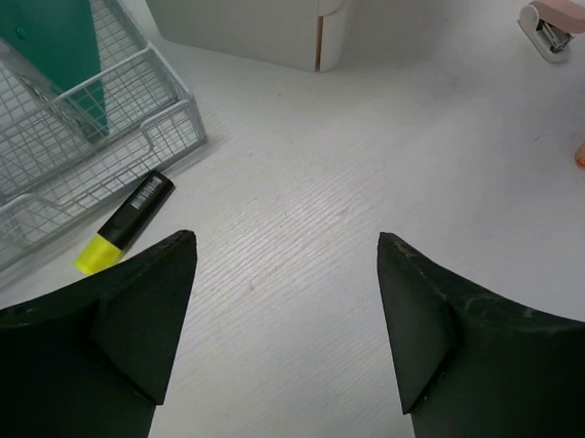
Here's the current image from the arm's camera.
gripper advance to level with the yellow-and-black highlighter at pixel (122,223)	117 millimetres
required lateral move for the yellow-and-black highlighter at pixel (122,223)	left
